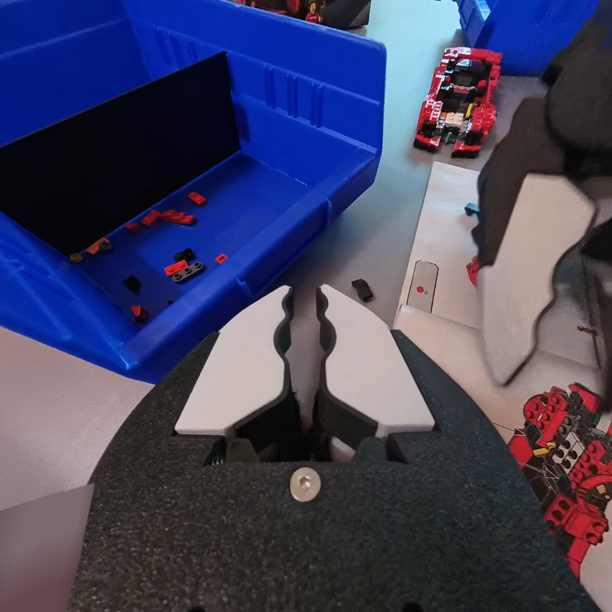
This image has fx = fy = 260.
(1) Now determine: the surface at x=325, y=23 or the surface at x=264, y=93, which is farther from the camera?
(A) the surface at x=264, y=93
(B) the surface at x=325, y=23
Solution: B
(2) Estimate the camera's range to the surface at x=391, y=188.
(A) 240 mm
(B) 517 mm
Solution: A
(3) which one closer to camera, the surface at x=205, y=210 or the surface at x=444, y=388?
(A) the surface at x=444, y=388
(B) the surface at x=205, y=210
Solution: A
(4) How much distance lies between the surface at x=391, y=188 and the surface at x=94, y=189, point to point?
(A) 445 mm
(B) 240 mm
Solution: B
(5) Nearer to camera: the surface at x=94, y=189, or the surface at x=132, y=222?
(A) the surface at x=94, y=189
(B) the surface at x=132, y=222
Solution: A
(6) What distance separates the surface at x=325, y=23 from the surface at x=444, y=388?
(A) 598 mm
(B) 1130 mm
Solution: A
